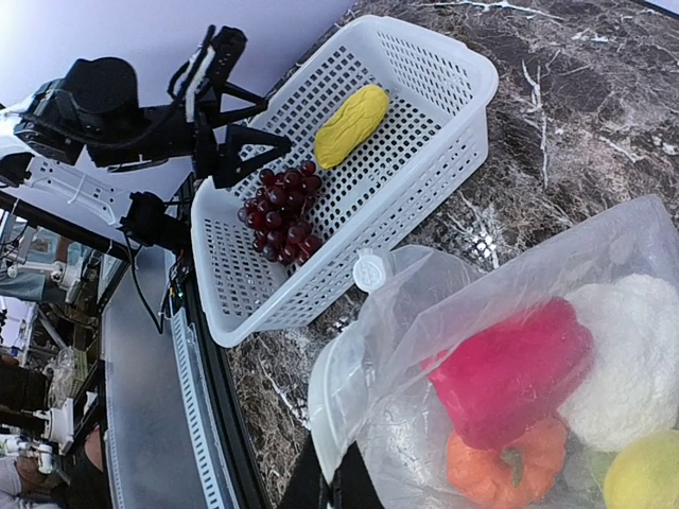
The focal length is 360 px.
Could you tell me whether the lumpy yellow fruit at pixel [362, 113] would fit into a gap 6.3 cm wide? (yes/no)

Yes.

